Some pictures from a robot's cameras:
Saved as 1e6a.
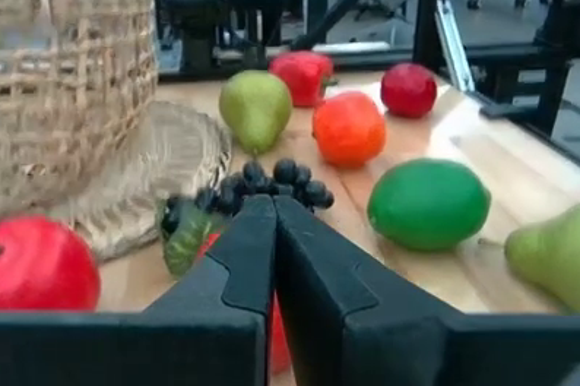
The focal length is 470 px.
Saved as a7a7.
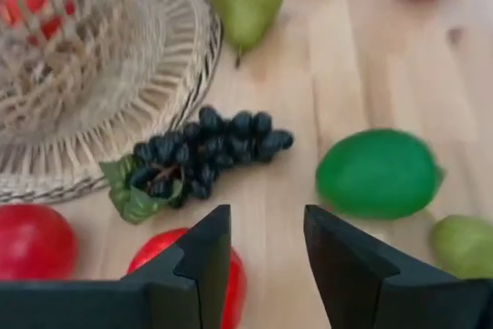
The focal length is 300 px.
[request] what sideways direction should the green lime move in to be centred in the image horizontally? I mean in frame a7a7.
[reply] Left
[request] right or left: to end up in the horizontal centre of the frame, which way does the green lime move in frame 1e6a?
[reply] Left
